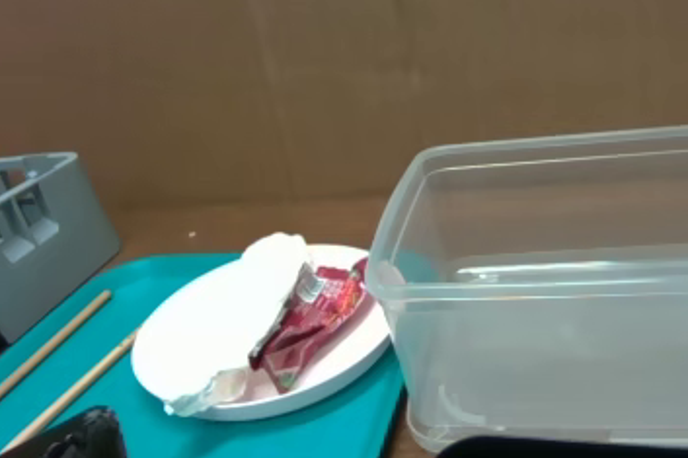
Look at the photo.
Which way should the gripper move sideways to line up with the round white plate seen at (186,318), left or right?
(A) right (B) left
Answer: B
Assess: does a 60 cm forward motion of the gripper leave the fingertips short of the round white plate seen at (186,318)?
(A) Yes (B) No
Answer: B
